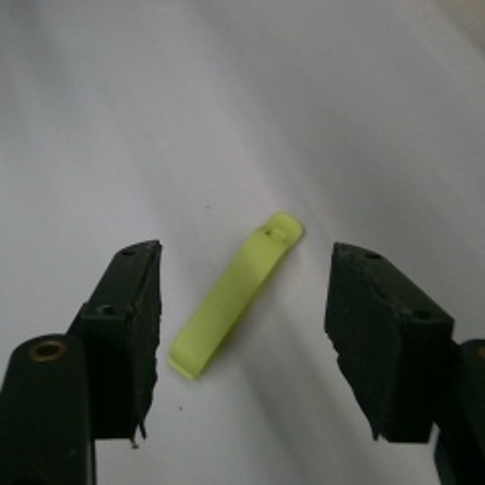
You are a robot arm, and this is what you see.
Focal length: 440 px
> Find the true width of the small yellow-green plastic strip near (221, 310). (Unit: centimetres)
About 1.3 cm.
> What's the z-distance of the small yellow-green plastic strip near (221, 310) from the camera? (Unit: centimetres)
About 14.7 cm.
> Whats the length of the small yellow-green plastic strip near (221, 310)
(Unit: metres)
About 0.069 m.
